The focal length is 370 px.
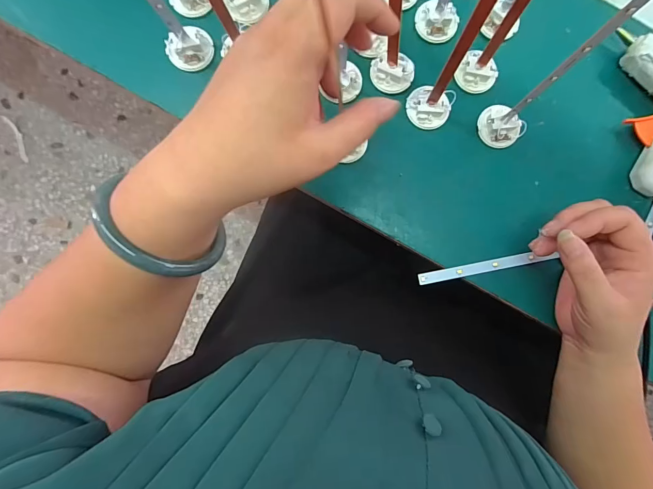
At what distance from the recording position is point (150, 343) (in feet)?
0.93

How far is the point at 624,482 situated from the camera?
0.843 ft

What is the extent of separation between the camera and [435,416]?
20.8 centimetres

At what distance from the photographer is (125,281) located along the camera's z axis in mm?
216

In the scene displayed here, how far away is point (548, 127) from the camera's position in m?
0.32

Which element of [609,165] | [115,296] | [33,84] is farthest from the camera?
[33,84]

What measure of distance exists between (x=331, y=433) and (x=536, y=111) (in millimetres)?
318

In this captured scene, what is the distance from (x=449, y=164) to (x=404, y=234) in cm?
7.6

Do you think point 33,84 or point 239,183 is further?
point 33,84

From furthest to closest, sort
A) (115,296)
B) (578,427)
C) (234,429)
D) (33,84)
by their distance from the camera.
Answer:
(33,84)
(578,427)
(115,296)
(234,429)

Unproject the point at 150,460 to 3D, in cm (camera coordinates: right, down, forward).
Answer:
(-6.8, 8.5, 15.4)

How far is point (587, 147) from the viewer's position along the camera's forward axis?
0.32 m

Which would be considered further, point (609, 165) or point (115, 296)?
point (609, 165)

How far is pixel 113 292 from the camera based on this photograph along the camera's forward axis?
21.9cm

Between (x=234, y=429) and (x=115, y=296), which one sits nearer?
(x=234, y=429)

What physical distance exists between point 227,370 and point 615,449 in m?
0.29

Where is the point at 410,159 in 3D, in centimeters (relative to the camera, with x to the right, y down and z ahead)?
(7.8, -7.8, 32.9)

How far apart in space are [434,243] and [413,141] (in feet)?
0.31

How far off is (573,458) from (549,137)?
11.07 inches

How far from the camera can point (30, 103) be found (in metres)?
1.10

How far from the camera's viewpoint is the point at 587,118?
0.32 m

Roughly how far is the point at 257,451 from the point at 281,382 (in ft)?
0.12

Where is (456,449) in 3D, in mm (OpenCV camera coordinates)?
(72, 112, 197)
